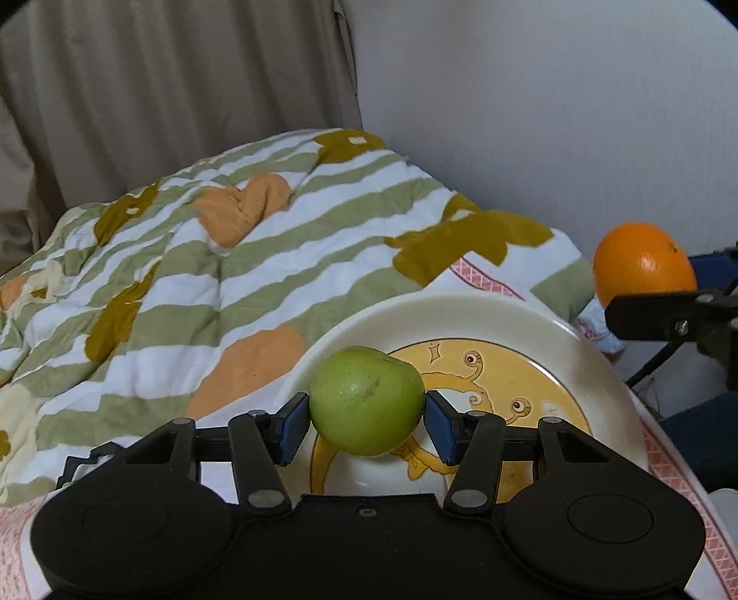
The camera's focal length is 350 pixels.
20 millimetres: is the green apple near (367, 400) wider than that? -> Yep
the depth at the green apple near (367, 400)? -> Around 134 millimetres
